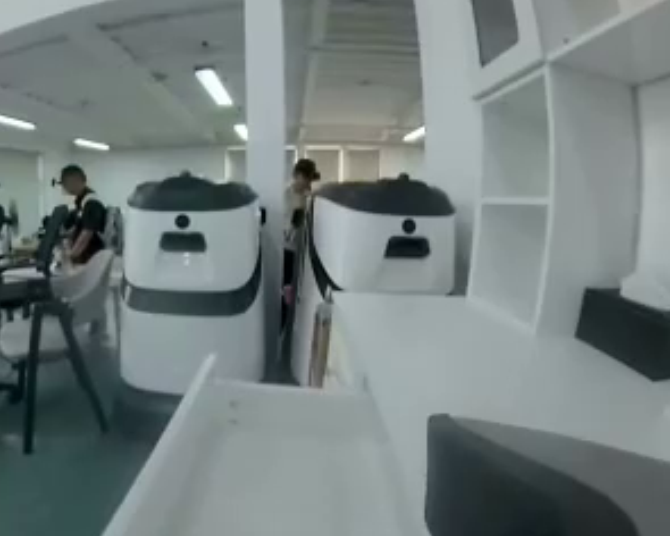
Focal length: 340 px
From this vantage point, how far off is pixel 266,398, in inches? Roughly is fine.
I'd say 19 inches.
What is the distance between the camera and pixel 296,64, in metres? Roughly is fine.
I'd estimate 3.14 metres.
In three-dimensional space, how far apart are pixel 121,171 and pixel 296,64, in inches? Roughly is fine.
About 107 inches, straight-line.
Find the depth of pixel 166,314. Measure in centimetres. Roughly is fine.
Looks like 114 centimetres.
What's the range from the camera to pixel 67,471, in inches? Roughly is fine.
34 inches, roughly.
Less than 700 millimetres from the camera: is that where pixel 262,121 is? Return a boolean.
false
